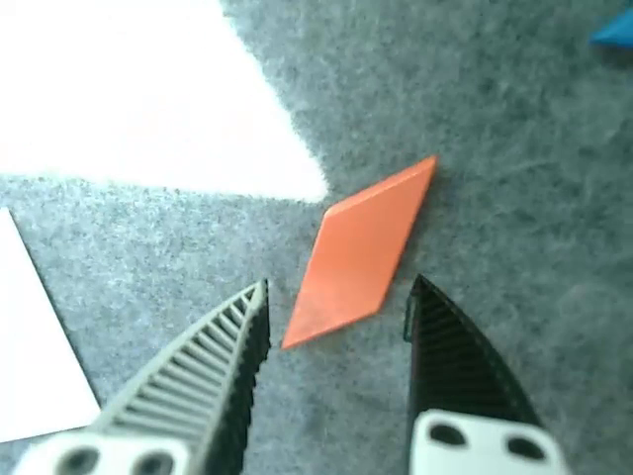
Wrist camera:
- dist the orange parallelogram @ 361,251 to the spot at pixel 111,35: 0.083 m
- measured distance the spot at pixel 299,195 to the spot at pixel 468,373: 0.062 m
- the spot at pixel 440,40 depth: 0.110 m
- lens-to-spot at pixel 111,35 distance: 0.109 m
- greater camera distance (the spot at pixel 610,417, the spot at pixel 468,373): The spot at pixel 610,417
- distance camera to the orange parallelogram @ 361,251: 0.124 m
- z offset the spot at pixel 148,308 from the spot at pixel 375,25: 0.028 m
